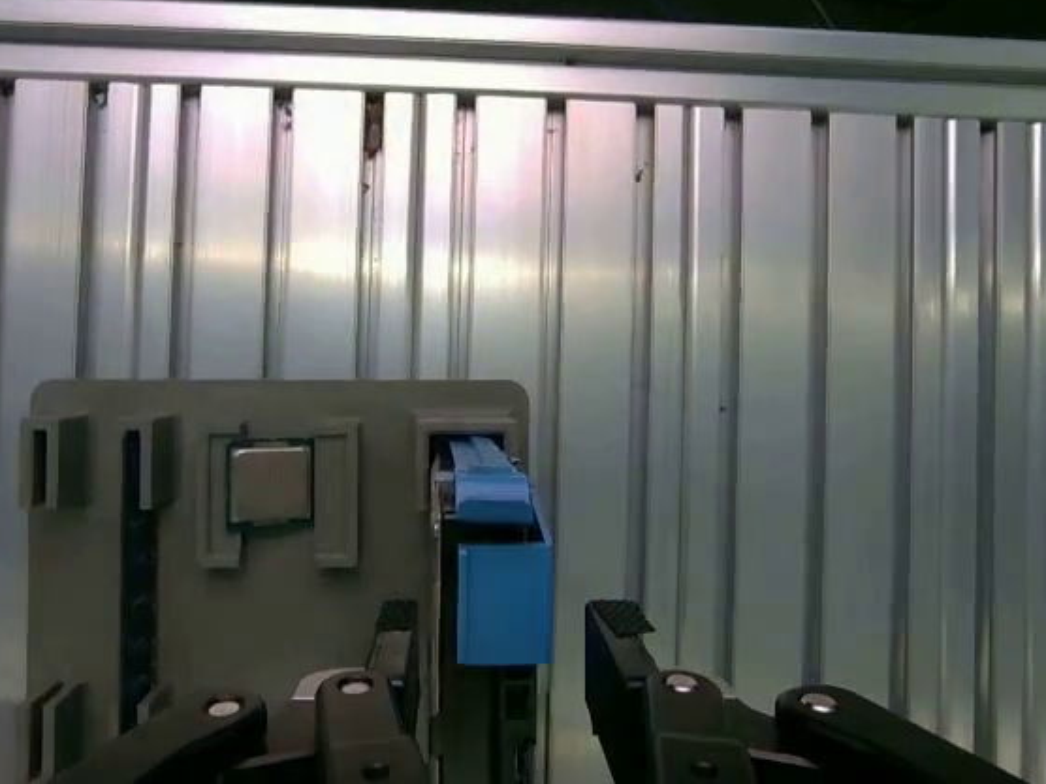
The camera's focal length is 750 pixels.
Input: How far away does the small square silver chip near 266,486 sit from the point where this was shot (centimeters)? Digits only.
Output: 30.1
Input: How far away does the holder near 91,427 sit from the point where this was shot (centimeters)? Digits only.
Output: 30.7
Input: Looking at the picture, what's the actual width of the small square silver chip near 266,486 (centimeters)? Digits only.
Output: 3.3
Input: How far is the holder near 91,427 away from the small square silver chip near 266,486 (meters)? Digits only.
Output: 0.078
